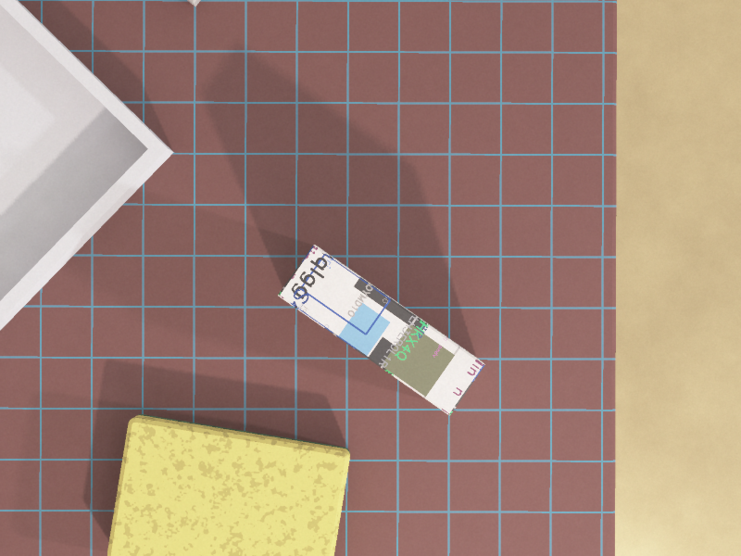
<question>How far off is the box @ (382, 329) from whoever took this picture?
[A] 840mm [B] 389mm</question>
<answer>A</answer>
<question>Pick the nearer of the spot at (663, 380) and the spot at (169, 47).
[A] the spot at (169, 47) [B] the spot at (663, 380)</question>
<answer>A</answer>
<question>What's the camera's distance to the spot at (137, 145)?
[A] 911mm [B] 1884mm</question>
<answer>A</answer>
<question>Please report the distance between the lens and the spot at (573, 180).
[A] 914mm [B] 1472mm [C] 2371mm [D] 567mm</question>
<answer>A</answer>
